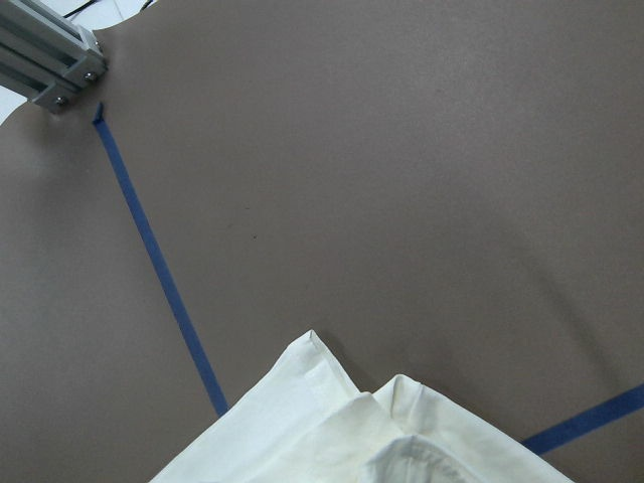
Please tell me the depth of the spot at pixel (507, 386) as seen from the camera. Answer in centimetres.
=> 25.2 centimetres
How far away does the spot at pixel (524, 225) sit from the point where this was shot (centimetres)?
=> 26.3 centimetres
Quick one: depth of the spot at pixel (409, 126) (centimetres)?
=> 29.3 centimetres
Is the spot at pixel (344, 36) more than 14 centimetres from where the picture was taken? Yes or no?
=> yes
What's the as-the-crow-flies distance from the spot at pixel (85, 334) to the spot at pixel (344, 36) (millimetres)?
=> 288 millimetres
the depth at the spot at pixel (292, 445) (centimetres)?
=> 28.5 centimetres
